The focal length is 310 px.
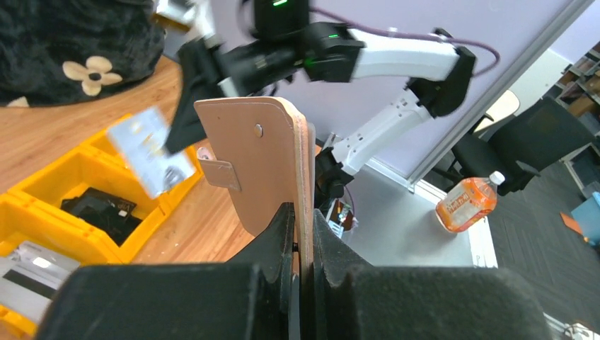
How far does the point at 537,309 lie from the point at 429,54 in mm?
494

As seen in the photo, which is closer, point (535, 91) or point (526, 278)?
point (526, 278)

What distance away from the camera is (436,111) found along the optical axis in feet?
1.774

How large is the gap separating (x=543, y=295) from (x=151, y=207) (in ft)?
8.903

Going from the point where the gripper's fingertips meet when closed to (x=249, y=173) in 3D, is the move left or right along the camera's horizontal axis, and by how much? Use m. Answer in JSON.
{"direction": "left", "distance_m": 0.030}

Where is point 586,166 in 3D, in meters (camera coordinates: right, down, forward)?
(3.699, -0.093, 3.967)

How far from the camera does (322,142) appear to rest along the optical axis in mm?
956

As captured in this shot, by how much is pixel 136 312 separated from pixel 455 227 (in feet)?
3.067

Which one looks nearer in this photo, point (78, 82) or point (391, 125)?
point (391, 125)

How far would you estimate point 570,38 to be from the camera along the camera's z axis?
2855mm

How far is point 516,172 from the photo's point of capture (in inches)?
82.51

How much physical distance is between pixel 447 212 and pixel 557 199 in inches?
141.93

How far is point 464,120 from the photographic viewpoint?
80.3cm

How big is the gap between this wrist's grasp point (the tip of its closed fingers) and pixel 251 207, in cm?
4.8

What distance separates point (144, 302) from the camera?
0.105ft

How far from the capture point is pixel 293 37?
14.74 inches

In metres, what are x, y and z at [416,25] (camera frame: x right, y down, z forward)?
(0.267, -0.354, 0.729)

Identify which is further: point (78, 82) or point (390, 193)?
point (390, 193)

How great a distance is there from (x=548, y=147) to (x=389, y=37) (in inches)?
89.22

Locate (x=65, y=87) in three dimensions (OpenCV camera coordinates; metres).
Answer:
(-0.487, -0.174, 0.613)

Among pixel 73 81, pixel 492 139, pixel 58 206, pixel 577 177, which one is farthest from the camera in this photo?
pixel 577 177

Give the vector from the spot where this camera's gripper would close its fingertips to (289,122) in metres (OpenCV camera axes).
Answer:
(-0.005, -0.038, -0.031)

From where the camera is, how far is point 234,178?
0.182 meters

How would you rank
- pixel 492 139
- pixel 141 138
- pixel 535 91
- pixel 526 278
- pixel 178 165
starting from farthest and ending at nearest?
pixel 535 91 → pixel 492 139 → pixel 526 278 → pixel 178 165 → pixel 141 138

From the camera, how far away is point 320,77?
0.404 meters

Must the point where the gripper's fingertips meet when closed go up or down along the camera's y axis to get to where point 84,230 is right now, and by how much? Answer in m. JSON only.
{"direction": "down", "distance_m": 0.060}

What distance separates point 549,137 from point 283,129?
8.673ft
